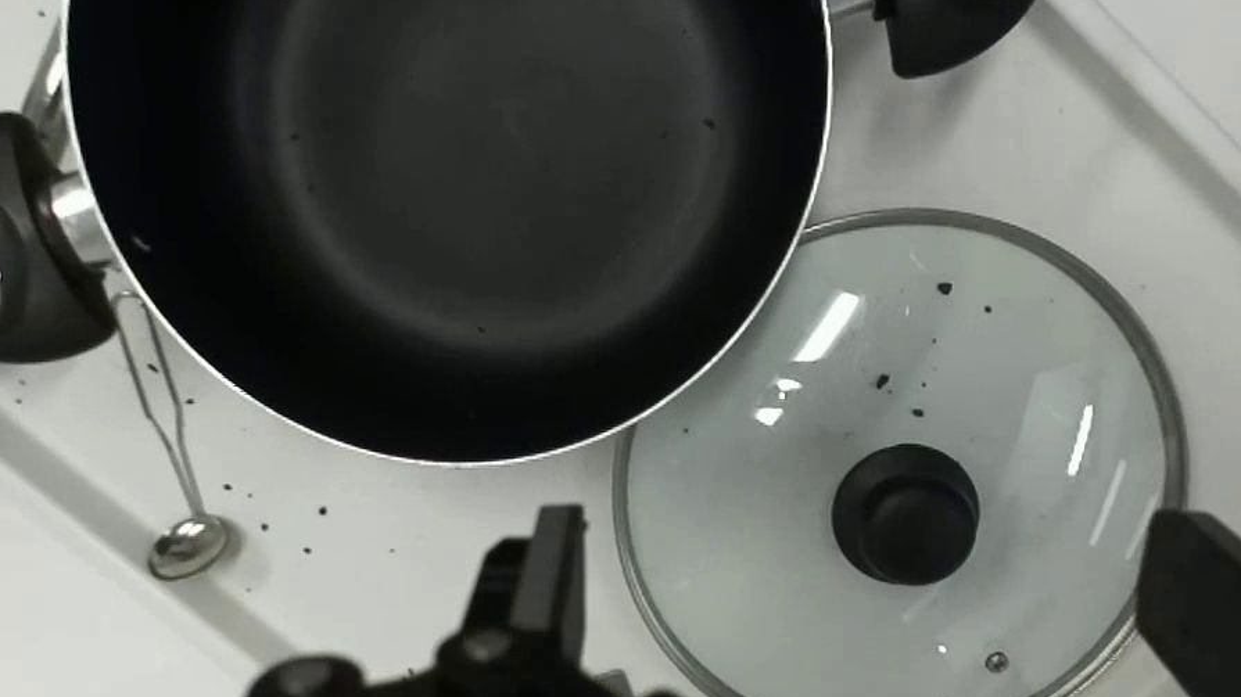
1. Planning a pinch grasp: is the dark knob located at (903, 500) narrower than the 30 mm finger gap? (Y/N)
N
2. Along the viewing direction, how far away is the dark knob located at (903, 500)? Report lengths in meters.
0.441 m
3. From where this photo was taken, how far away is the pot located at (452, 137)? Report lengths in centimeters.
44.1 cm
